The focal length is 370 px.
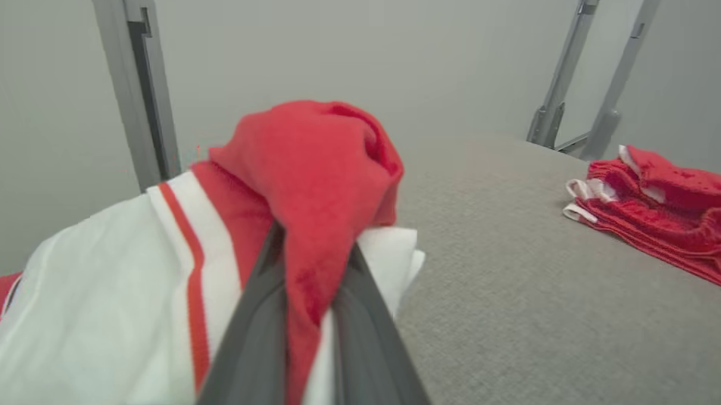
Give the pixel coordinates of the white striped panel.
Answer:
(63, 294)

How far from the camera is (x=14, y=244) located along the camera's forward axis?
42.0cm

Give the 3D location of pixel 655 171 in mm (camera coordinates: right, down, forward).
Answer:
(246, -26, 328)

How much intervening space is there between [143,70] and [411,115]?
1.672ft

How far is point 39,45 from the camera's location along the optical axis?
0.349 meters

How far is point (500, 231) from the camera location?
0.995 ft

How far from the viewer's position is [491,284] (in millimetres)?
250

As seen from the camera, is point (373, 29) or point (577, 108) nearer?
point (373, 29)

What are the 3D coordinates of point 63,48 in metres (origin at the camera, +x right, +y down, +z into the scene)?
(-0.329, -0.172, 0.364)

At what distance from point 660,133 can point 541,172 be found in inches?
27.62

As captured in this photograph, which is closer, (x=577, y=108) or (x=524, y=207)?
(x=524, y=207)

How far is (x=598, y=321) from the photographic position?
0.236 metres

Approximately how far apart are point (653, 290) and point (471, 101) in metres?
0.664

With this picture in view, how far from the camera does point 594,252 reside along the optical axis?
0.296m

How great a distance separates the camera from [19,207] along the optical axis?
405mm

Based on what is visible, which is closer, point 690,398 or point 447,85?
point 690,398

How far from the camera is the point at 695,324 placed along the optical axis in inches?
9.79

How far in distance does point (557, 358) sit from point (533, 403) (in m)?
0.036
